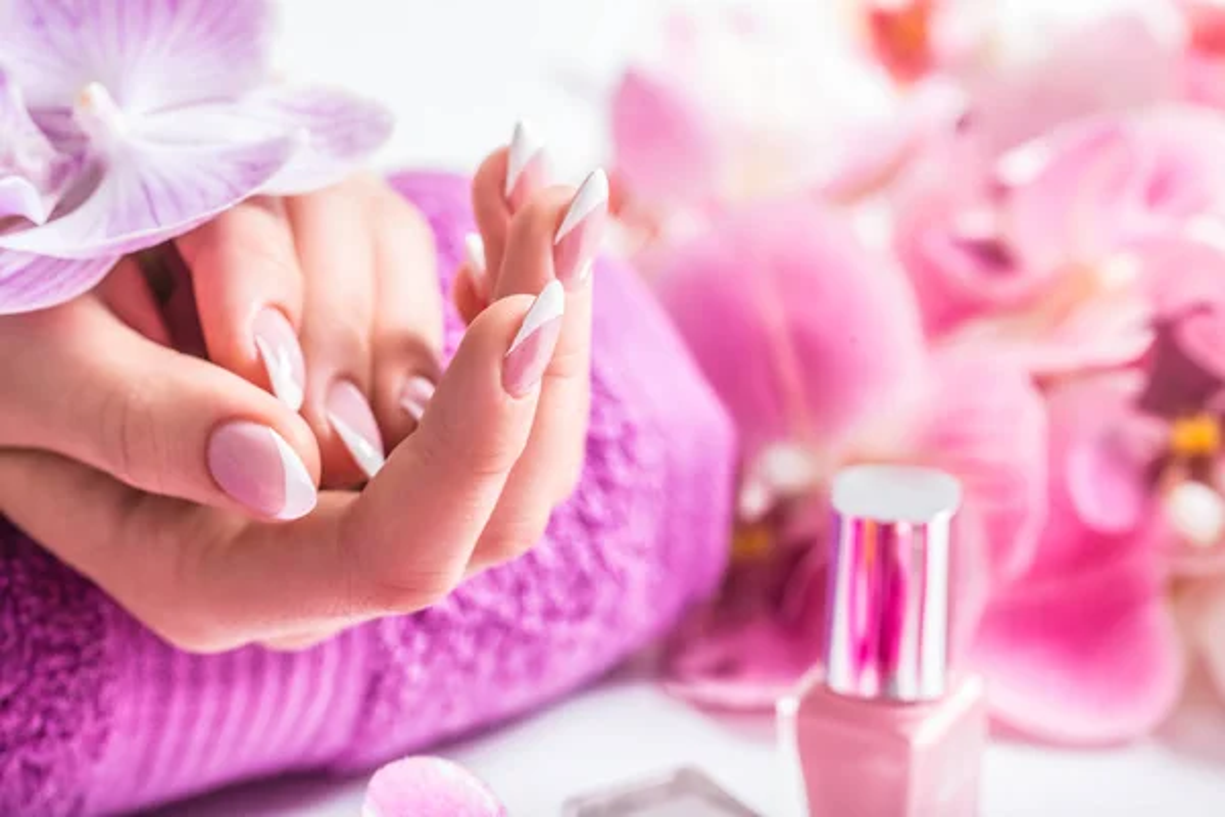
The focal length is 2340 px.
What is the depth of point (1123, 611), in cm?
38.6
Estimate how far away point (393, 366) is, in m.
0.300
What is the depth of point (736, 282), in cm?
39.5
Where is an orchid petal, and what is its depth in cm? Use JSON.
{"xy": [1081, 611], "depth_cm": 38.9}
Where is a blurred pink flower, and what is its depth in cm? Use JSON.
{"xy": [829, 415], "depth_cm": 39.4}
